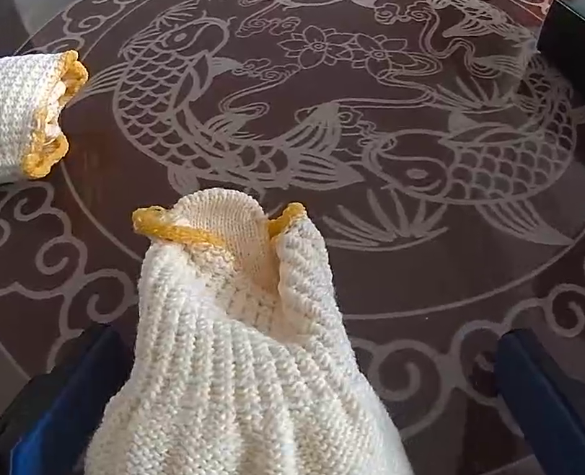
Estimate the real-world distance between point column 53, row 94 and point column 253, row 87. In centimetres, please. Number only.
7.8
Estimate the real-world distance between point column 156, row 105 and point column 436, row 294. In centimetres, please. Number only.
12.4
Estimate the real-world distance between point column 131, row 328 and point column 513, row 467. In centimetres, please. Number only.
11.0
